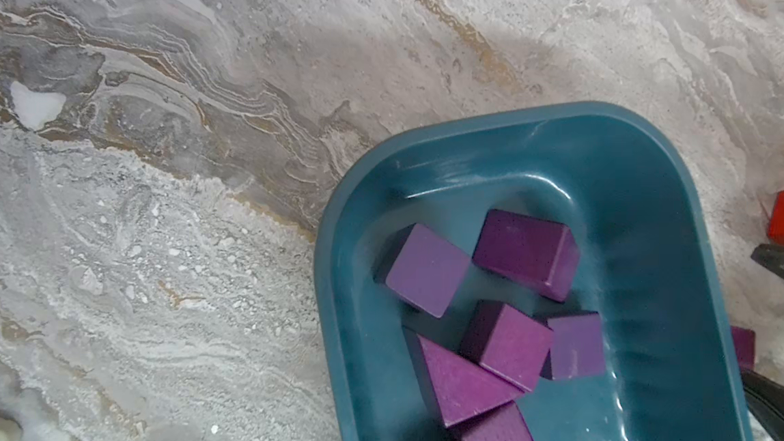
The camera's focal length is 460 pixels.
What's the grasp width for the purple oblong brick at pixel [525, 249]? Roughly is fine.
~3 centimetres

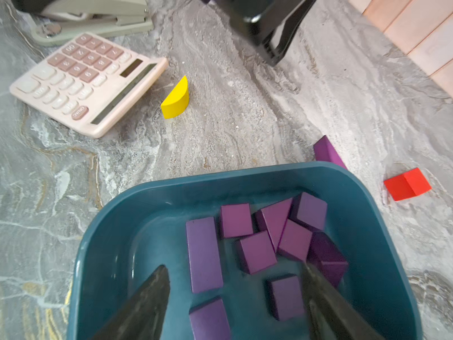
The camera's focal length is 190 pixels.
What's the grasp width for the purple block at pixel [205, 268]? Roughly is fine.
~3 centimetres

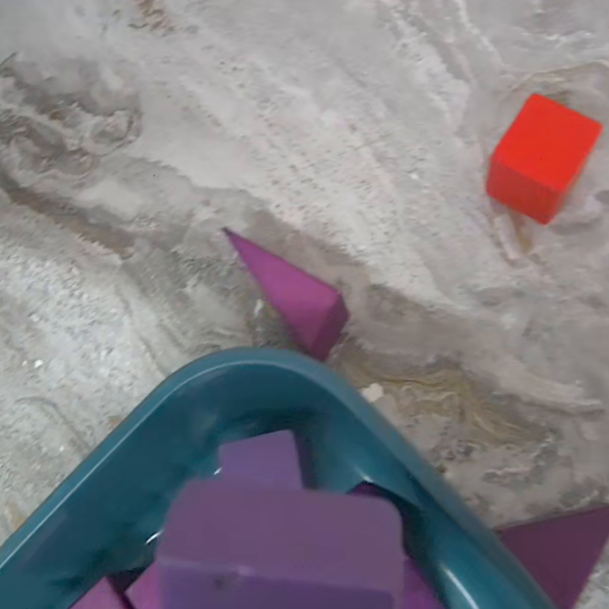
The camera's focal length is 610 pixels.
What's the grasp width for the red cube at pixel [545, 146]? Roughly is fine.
~3 centimetres

